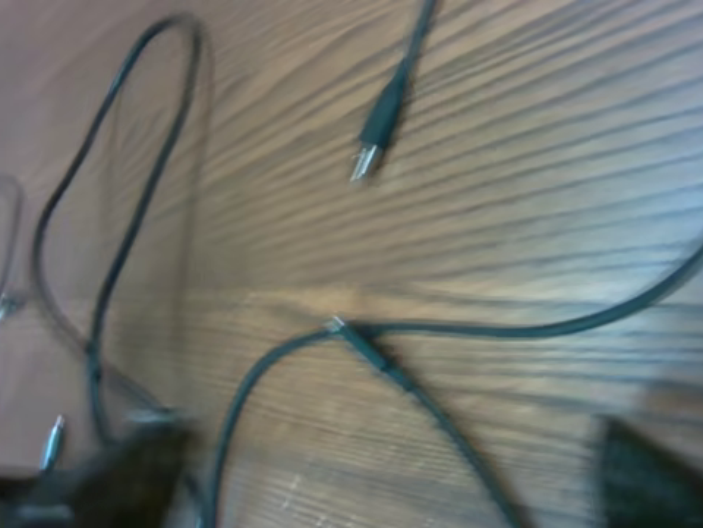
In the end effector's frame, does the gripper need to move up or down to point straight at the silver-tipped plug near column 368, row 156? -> Shift up.
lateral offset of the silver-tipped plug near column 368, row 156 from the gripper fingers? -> Approximately 1.4 centimeters left.
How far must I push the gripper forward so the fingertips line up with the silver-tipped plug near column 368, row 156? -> About 12.9 centimeters, forward only.
